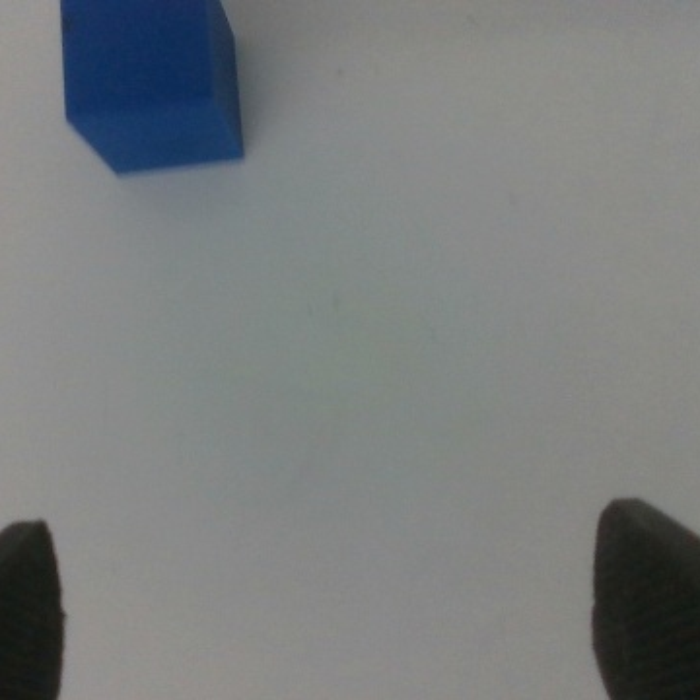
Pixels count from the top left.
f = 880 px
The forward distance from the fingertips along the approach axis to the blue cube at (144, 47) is 21.2 centimetres.
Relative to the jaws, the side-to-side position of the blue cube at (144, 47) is 5.7 centimetres left.
